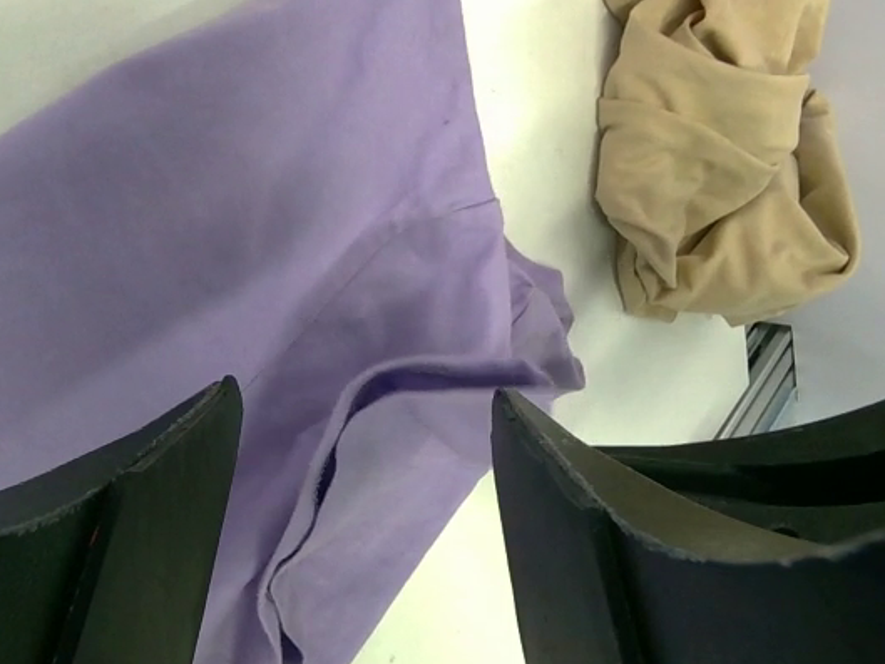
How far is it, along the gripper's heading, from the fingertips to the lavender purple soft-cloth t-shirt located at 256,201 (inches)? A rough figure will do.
approx. 3 inches
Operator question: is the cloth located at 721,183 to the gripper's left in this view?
no
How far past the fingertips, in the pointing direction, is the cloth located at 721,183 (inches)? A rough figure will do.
approx. 8 inches
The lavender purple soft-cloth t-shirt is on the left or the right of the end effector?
left
